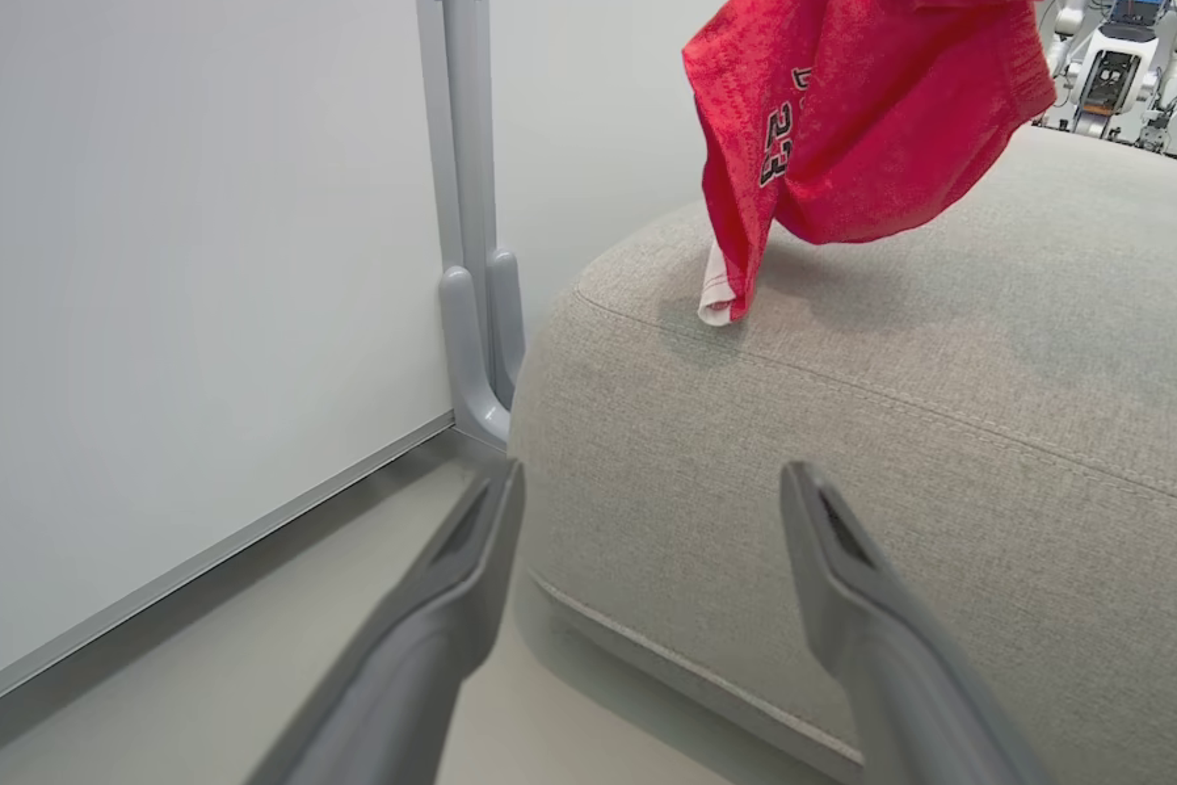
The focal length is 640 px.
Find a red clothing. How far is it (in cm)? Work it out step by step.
Location: (869, 89)
Opposite edges: (706, 161), (1048, 105)
Size in the image = sqrt((1048 - 706)^2 + (161 - 105)^2) = 347 px
Real size: about 15.3 cm
Distance = focal length * real size / size in the image = 640 * 15.3 / 347 = 28.2 cm
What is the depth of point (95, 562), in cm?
43.7
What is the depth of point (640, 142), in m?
0.821
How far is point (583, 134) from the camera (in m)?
0.723
